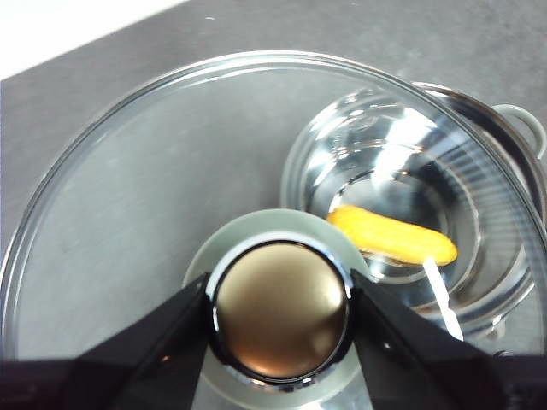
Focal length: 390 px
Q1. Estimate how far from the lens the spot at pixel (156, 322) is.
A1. 0.09 metres

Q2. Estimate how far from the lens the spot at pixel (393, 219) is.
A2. 0.43 metres

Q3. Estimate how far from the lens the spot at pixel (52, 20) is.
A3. 0.52 metres

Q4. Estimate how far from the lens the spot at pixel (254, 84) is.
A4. 0.56 metres

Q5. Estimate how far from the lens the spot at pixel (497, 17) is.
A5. 0.59 metres

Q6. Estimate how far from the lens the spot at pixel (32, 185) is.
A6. 0.51 metres

